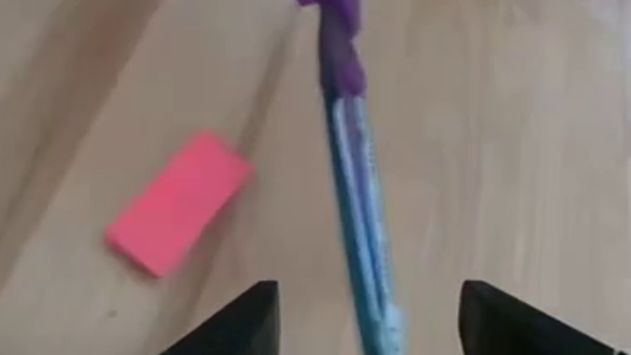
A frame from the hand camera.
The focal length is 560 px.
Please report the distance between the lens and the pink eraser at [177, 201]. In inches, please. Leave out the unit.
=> 6.2
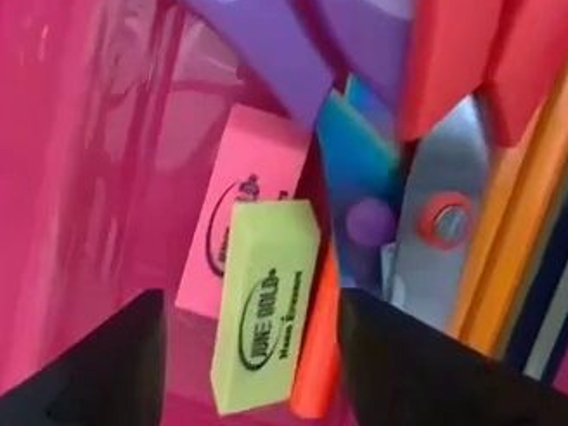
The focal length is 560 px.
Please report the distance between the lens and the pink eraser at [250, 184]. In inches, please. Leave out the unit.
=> 5.0
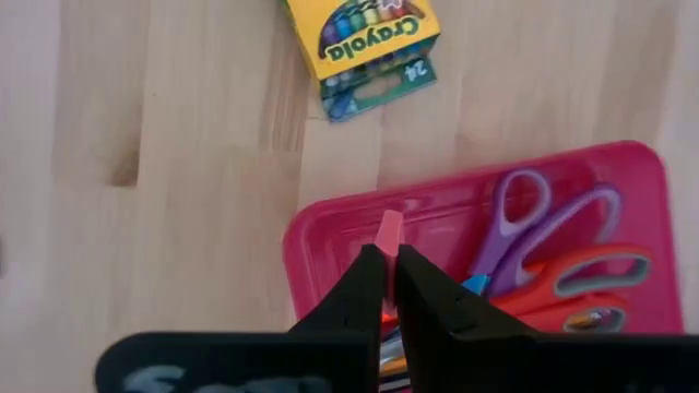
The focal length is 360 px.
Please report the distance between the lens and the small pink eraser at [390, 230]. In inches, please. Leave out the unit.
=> 4.6
